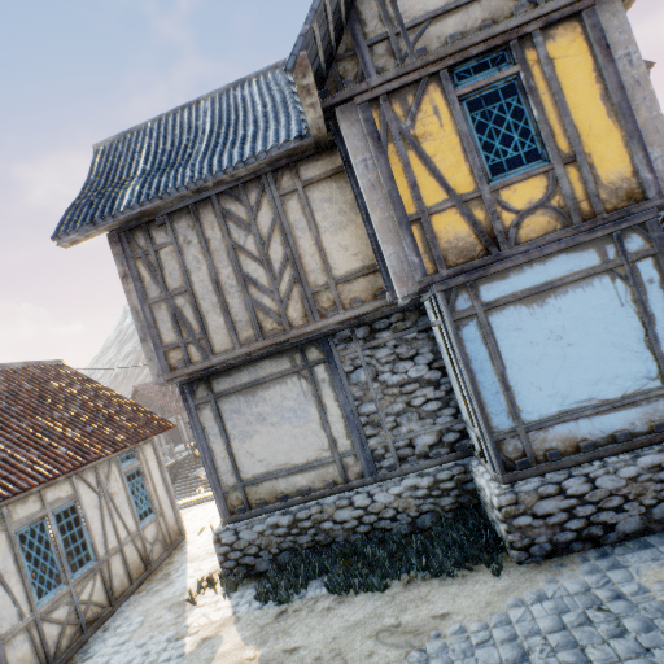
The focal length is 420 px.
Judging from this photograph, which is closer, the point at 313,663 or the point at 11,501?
the point at 313,663

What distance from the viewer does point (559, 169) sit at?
235 inches

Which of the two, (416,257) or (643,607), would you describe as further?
(416,257)

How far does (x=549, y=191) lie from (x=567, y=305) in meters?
1.62

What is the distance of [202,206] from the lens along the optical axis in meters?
7.47

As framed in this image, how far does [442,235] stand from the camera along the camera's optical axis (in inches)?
243

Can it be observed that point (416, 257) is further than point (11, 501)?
No

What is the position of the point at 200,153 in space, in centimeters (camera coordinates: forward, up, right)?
(809, 345, -257)

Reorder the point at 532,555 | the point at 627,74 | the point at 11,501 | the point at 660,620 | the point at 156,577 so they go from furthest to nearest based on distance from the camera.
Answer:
the point at 156,577 > the point at 11,501 > the point at 627,74 > the point at 532,555 > the point at 660,620

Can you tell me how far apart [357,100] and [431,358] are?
4346 millimetres

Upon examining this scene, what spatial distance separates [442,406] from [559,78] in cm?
522

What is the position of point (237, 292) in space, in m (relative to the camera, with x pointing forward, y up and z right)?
(7.37, 0.70, -1.70)

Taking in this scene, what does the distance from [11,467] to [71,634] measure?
313cm

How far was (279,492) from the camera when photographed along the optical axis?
782 centimetres

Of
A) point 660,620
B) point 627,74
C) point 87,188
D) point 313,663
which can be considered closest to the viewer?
point 660,620

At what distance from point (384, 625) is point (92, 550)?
6.09 meters

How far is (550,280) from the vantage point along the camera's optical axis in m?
5.92

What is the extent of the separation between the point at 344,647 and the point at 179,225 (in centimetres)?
702

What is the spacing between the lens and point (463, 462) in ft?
24.1

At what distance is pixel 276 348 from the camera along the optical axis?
7832mm

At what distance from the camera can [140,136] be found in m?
9.52

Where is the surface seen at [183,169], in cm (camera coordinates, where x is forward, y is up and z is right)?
(748, 292, -269)

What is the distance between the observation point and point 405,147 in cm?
625
